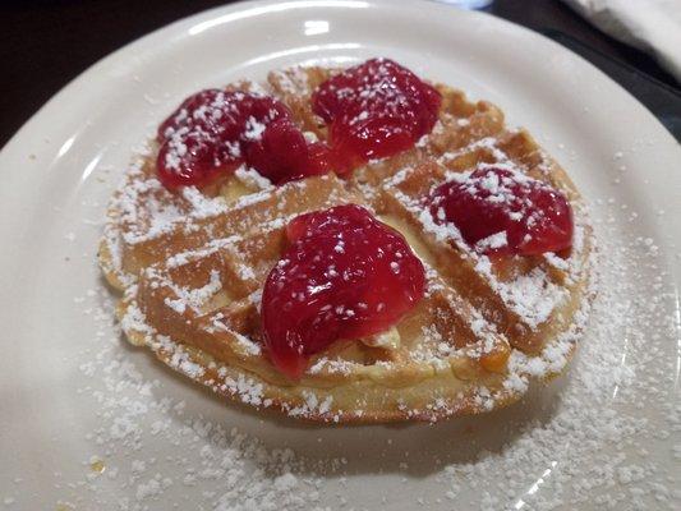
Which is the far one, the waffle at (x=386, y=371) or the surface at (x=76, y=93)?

the surface at (x=76, y=93)

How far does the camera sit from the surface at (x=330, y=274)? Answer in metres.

0.312 m

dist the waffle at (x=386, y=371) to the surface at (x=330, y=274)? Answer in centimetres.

3.7 cm

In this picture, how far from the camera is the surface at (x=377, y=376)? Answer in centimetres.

31.8 cm

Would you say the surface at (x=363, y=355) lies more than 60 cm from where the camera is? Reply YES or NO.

NO

